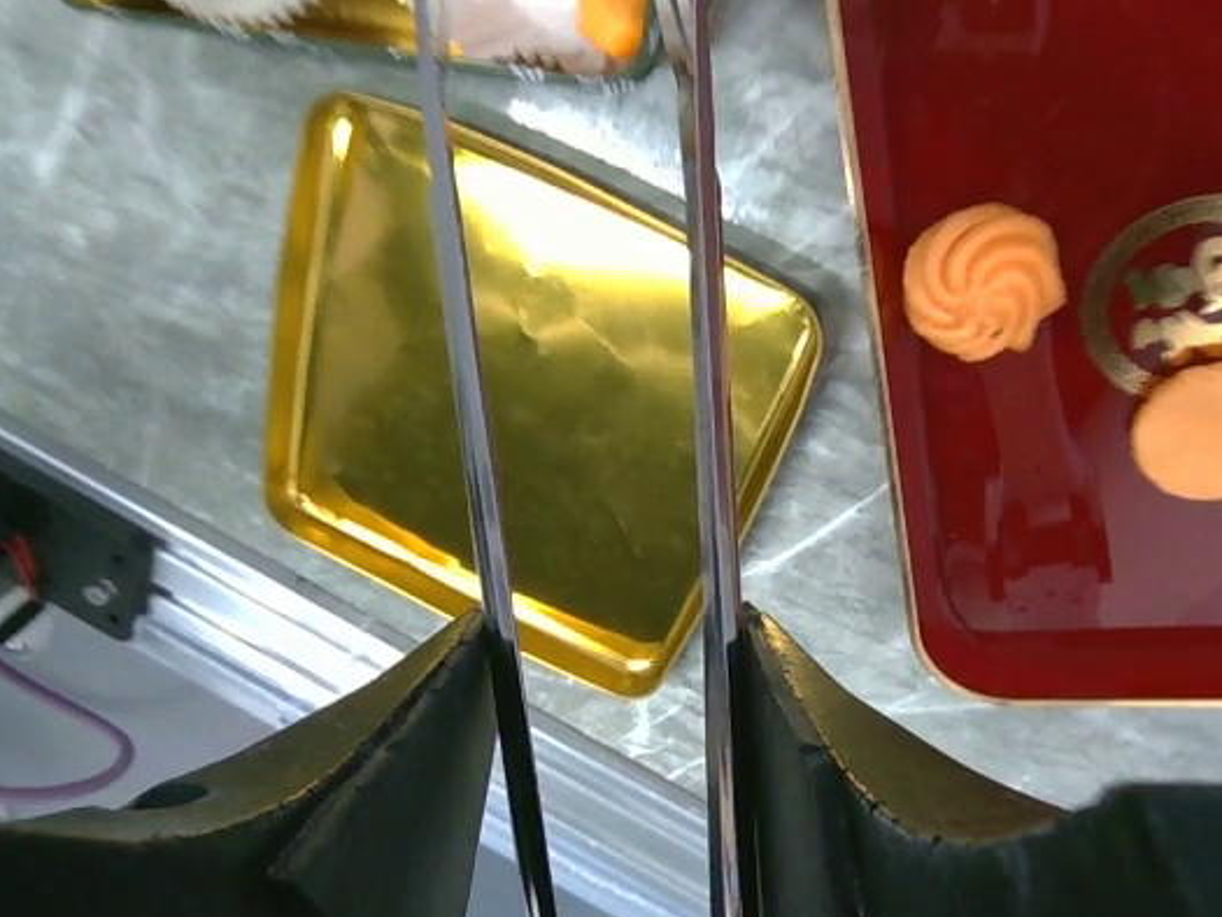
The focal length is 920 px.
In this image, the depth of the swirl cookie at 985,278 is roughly 24 cm.
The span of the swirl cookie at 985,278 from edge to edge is 4 cm.
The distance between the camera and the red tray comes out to 22 cm.
